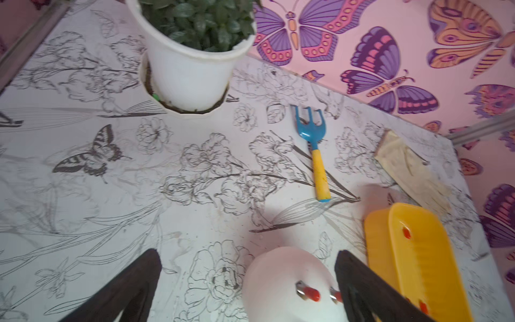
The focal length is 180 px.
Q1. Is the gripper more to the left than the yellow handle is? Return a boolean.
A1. true

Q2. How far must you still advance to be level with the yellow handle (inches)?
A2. Still 10.1 inches.

